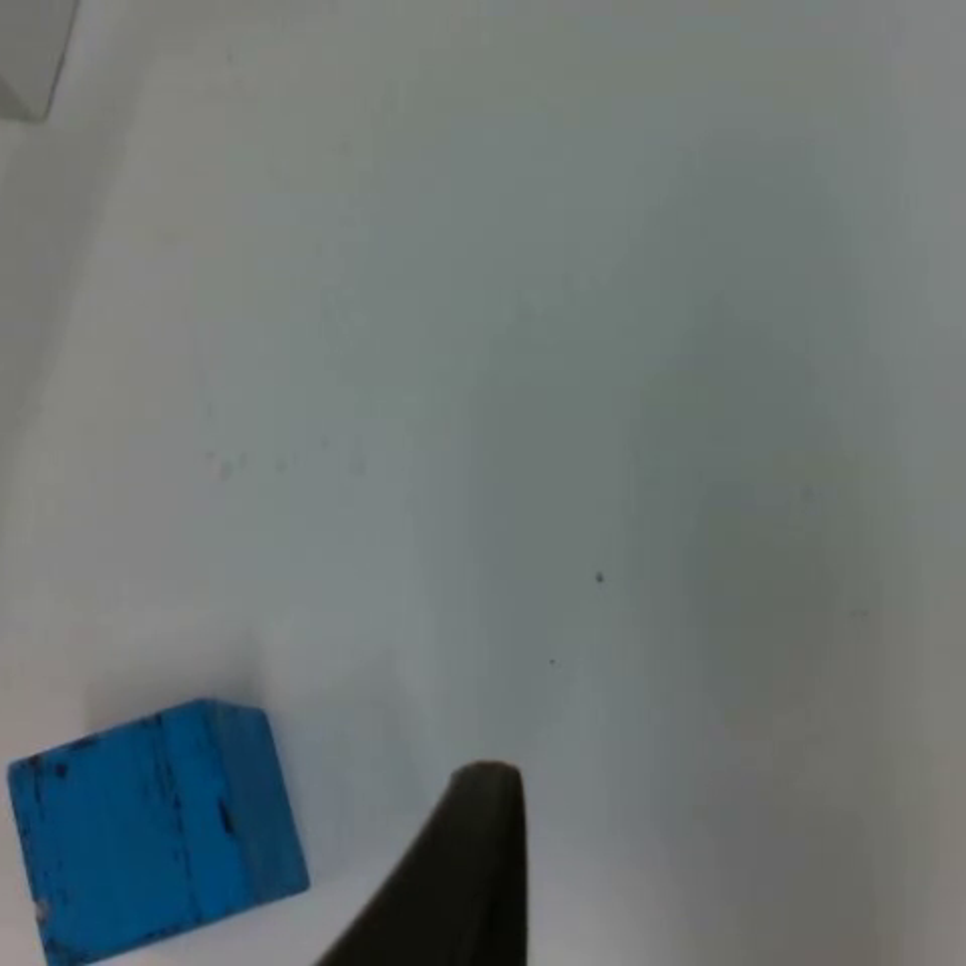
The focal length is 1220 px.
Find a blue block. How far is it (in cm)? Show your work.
Pixel: (157, 820)
Edge pixels: (27, 870), (283, 785)
Apparent size = sqrt((283 - 27)**2 + (870 - 785)**2) = 270 px
Actual size ~ 6.4 cm
Distance = focal length * actual size / apparent size = 1220 * 6.4 / 270 = 28.9 cm
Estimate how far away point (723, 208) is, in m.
0.368
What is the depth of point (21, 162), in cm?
38.3
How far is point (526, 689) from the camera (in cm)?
33.5
